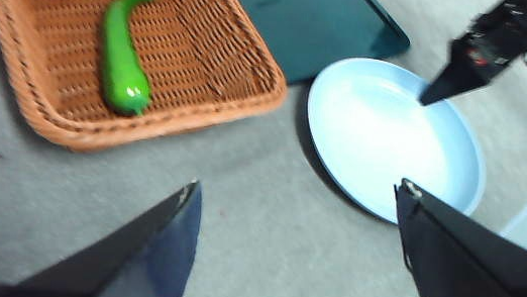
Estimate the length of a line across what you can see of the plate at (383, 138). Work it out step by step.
True size ≈ 20.3 cm
Edge pixels: (315, 79), (472, 211)
Size in the image = √((472 − 315)² + (211 − 79)²) = 205 px
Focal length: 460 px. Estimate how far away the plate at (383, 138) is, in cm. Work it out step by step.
Distance from the camera = focal length × true size ÷ size in the image = 460 × 20.3 ÷ 205 = 45.6 cm
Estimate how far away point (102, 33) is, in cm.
37.7
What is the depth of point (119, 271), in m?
0.083
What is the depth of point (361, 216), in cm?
41.7
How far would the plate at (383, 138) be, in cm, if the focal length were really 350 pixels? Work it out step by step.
Distance from the camera = focal length × true size ÷ size in the image = 350 × 20.3 ÷ 205 = 34.7 cm
